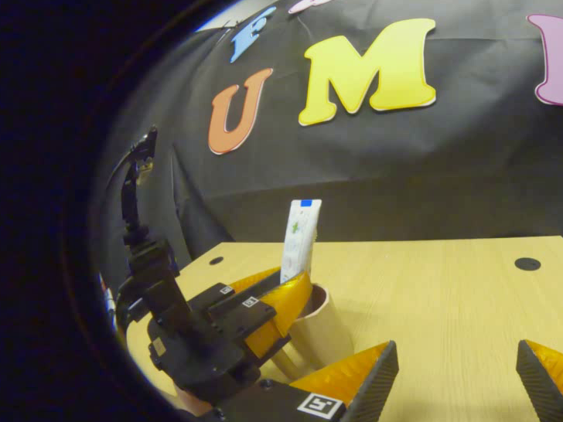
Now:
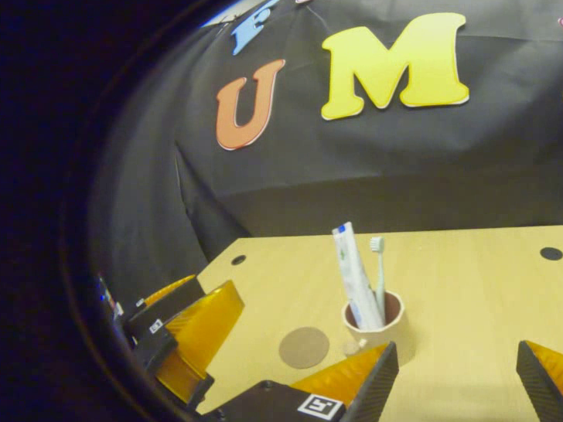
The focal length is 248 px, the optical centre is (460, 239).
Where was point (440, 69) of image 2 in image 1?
[408, 73]
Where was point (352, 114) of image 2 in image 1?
[325, 119]
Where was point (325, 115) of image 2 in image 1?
[302, 121]
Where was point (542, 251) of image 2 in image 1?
[517, 261]
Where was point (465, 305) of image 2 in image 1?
[418, 315]
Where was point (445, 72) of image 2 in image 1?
[412, 75]
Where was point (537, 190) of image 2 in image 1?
[514, 196]
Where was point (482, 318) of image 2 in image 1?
[433, 330]
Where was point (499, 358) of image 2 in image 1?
[443, 375]
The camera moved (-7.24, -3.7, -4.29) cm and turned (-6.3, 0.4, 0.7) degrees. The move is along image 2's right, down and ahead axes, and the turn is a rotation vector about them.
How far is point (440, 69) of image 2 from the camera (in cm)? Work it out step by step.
Match in image 1: (408, 73)
Lens distortion: too large to triangulate
Depth ≈ 40.0 cm
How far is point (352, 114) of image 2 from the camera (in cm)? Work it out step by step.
Match in image 1: (325, 119)
Lens distortion: too large to triangulate
Depth ≈ 44.6 cm
